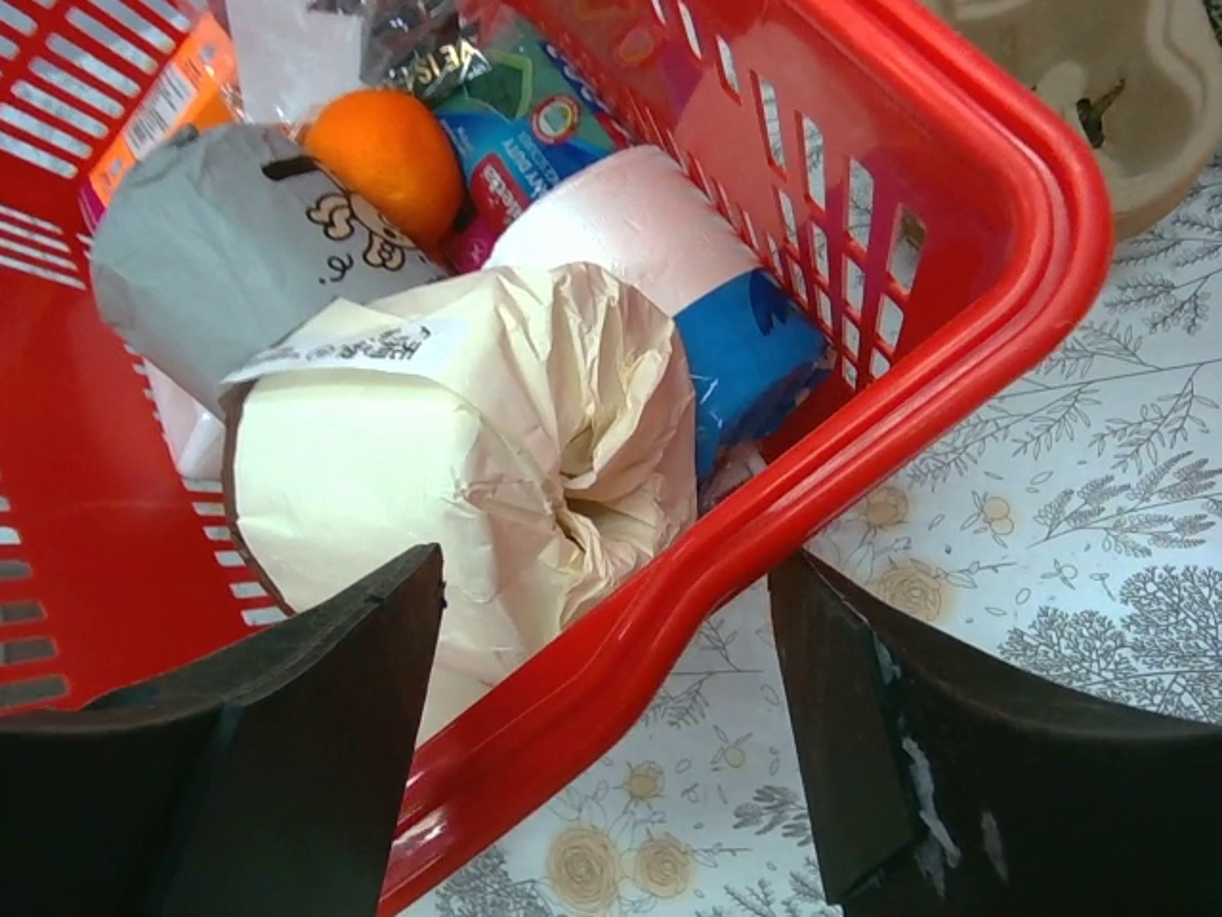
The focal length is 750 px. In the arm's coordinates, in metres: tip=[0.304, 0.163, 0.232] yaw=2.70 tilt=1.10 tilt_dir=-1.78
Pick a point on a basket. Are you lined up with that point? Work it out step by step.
Basket: pixel (837, 123)
Spot straight below the gripper: (807, 586)
Error right in the picture ≈ 0.049 m
Error up in the picture ≈ 0.084 m
Picture right, in the arm's axes = (cos(yaw), sin(yaw)) = (cos(2.70), sin(2.70)) = (-0.904, 0.427)
Picture up, in the arm's axes = (-sin(yaw), cos(yaw)) = (-0.427, -0.904)
Move = error right × picture right + error up × picture up = 0.049 × (-0.904, 0.427) + 0.084 × (-0.427, -0.904) = (-0.080, -0.055) m
Target = tip + move = (0.304, 0.163) + (-0.080, -0.055) = (0.224, 0.108) m
Distance to move = √((-0.080)² + (-0.055)²) = 0.097 m
Lined up (within 0.02 m)? 0.097 ≥ 0.02, so no
